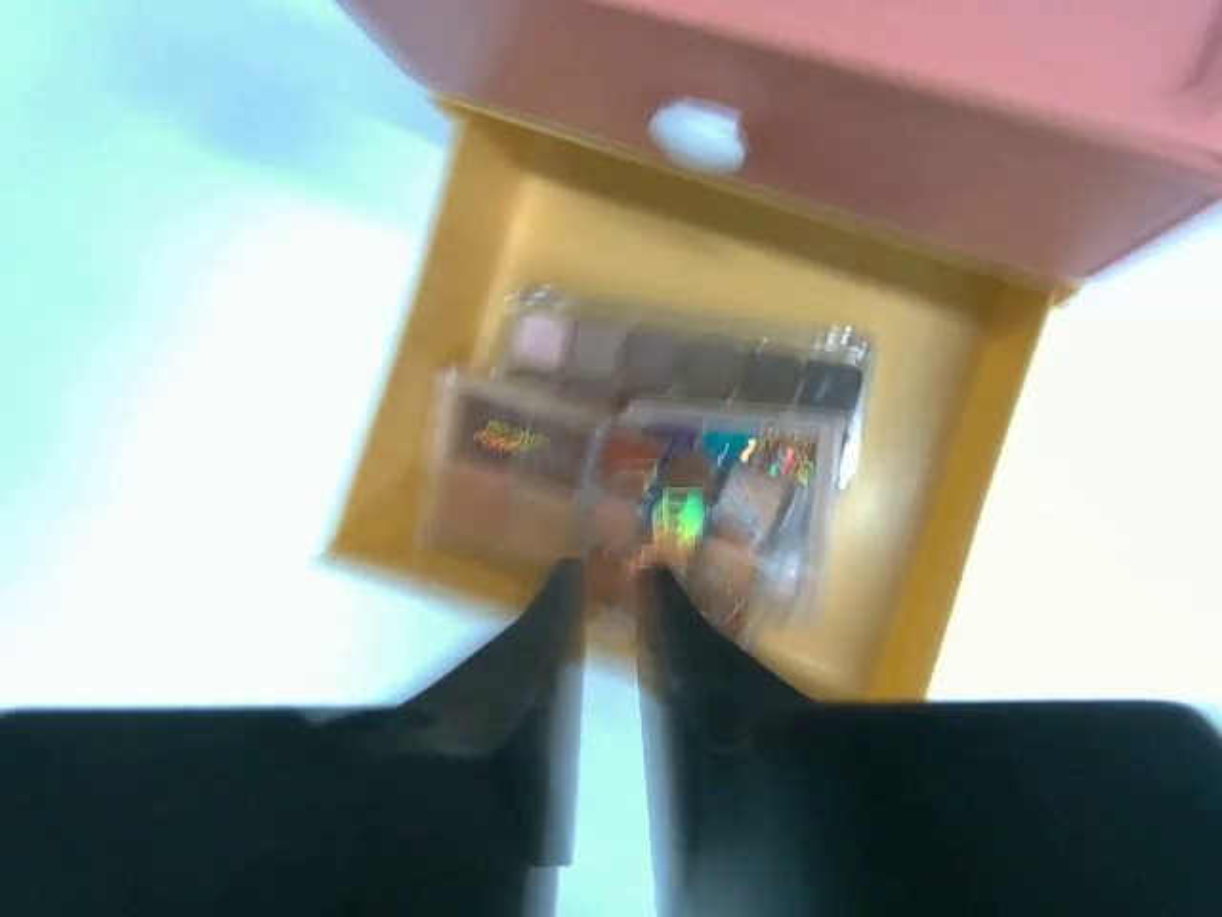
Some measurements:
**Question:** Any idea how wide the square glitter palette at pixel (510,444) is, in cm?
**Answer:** 5.6 cm

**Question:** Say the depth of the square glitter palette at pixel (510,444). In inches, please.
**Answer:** 10.6 in

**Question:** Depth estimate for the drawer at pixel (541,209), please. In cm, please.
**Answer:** 28.3 cm

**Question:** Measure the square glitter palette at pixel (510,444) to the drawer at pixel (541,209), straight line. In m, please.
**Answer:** 0.090 m

